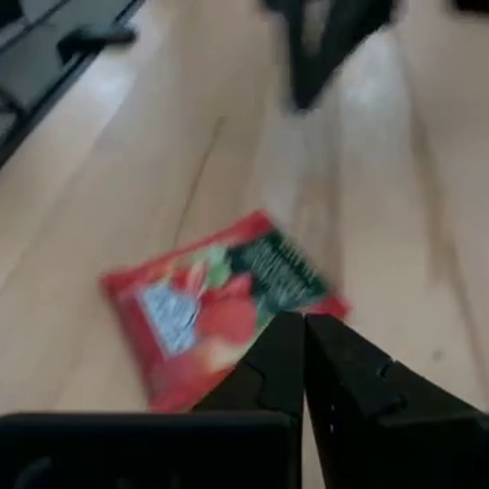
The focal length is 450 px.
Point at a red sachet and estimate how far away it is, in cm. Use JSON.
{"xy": [197, 300], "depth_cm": 16.9}
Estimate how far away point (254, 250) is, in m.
0.186
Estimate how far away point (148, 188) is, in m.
0.224
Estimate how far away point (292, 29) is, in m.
0.197
